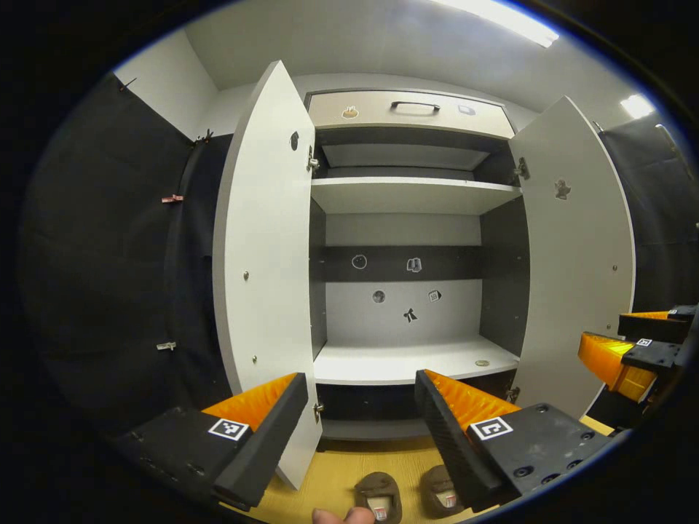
(1) From the camera's point of view, is the point at (510, 228) or the point at (493, 410) farther away? Return JSON.
Solution: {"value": "point at (510, 228)"}
(2) What is the depth value of the point at (400, 319) (inches)? Round it. Return JSON.
Solution: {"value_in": 27}
(3) How much larger is the depth of the point at (451, 370) than that of the point at (542, 158) (inches)? Round it. Return JSON.
Solution: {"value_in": 5}
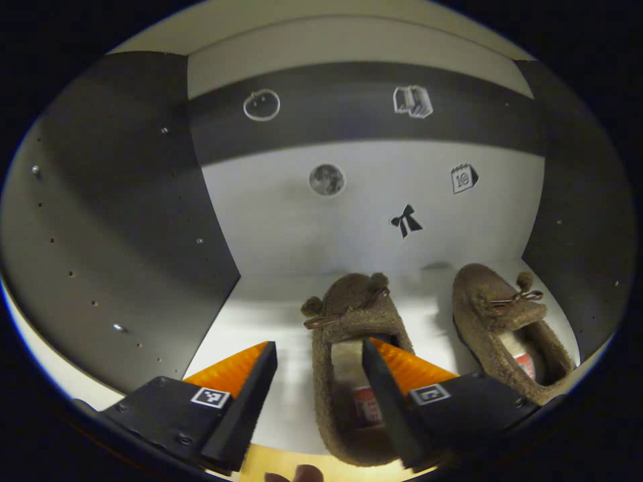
(4) From the camera's point of view, is the point at (241, 106) or the point at (250, 314) farther away? Return JSON.
Solution: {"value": "point at (250, 314)"}
(5) What is the depth value of the point at (421, 377) (inches)? Round it. Return JSON.
Solution: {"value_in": 3}
(6) How much larger is the depth of the point at (253, 124) than that of the point at (213, 371) (inches)? Round it. Return JSON.
Solution: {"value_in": 4}
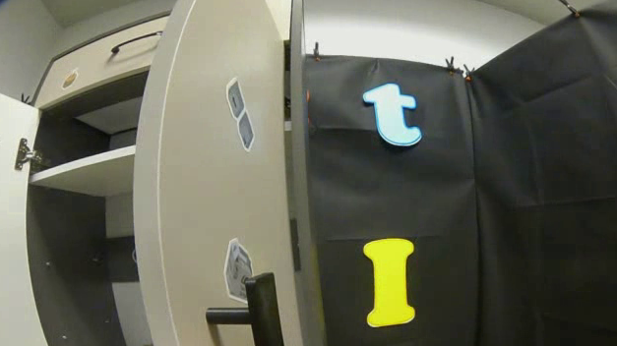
(7) From the camera's point of view, is the point at (572, 272) or the point at (369, 69) farther away? Return JSON.
Solution: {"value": "point at (369, 69)"}
(8) What is the depth value of the point at (398, 33) (inches)? Round it. Return JSON.
Solution: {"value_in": 50}
(9) How much larger is the depth of the point at (405, 193) than that of the point at (266, 44) (inches)? Round it. Return JSON.
Solution: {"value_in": 27}
